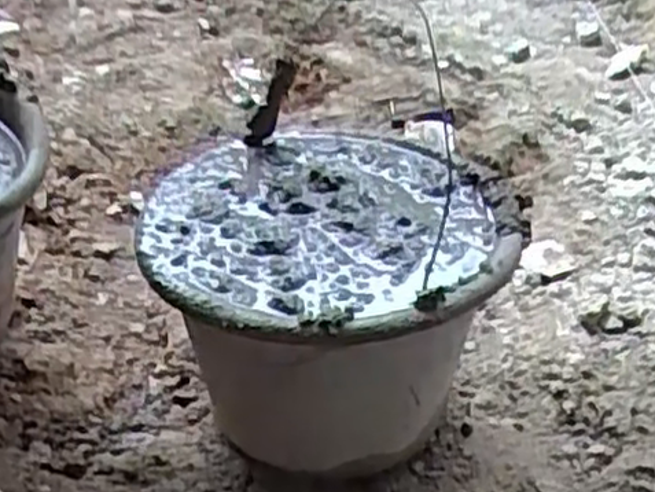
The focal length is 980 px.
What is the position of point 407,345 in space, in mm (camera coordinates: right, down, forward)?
(55, 68, 668)

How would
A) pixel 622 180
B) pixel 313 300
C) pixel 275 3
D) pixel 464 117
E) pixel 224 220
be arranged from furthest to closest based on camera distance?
1. pixel 275 3
2. pixel 464 117
3. pixel 622 180
4. pixel 224 220
5. pixel 313 300

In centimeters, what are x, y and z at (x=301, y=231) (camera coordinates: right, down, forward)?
(-2.0, -1.1, 74.3)

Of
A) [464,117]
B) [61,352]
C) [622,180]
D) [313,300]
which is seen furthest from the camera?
[464,117]

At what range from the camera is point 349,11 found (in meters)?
1.72

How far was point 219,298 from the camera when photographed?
671 mm

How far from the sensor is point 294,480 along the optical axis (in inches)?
30.79

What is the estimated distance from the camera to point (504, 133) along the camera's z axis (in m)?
1.39

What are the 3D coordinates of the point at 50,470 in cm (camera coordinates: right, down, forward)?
(-22.2, 18.0, 79.1)

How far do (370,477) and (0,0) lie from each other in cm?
120.1

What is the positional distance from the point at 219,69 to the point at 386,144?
0.66 meters

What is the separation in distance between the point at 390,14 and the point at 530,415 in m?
1.05

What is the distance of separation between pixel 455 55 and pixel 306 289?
100.5 centimetres

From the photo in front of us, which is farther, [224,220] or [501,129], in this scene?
[501,129]

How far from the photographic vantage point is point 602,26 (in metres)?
1.78

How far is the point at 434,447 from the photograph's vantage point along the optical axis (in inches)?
32.27

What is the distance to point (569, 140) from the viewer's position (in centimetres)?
139.7

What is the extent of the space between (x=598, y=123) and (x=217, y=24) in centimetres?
67.7

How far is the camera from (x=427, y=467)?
80.8 centimetres

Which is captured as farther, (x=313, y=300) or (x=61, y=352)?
(x=61, y=352)

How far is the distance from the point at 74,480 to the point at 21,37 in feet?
3.24

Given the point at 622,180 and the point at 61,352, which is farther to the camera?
the point at 622,180

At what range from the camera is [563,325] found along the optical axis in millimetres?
977
